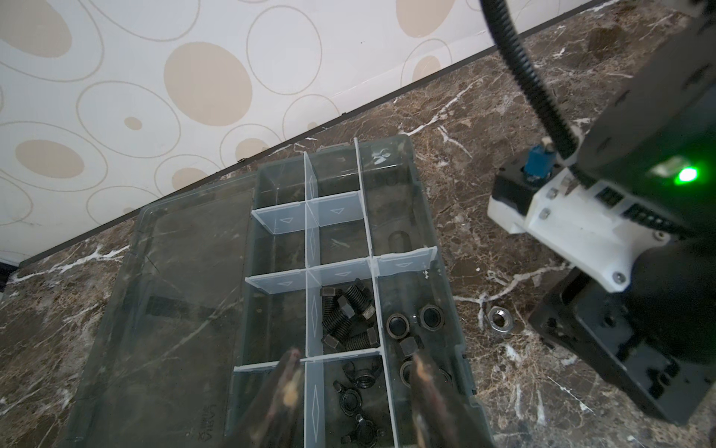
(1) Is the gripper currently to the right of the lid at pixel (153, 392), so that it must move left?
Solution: Yes
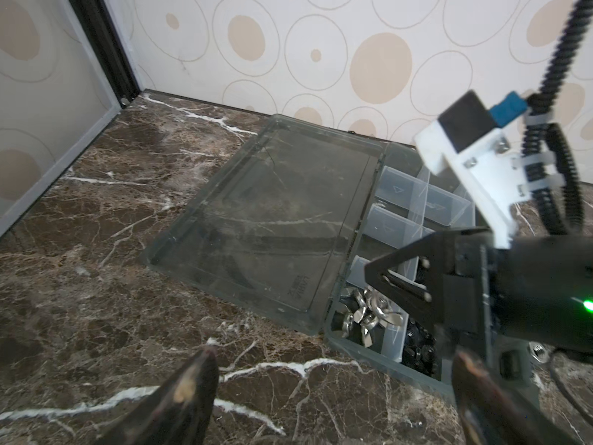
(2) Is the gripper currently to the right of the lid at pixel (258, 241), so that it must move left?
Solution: Yes
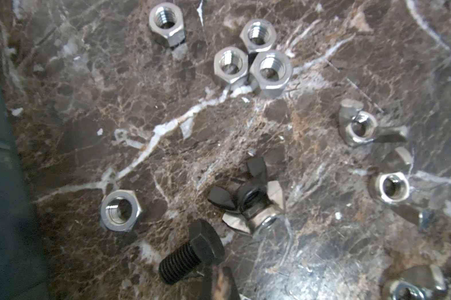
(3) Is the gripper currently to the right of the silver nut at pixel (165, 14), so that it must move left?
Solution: Yes
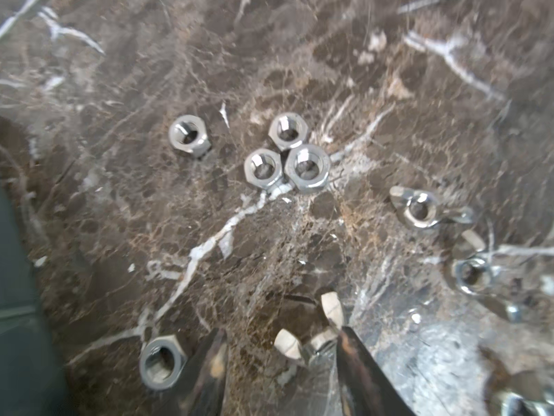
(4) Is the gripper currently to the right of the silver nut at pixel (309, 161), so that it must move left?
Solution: No
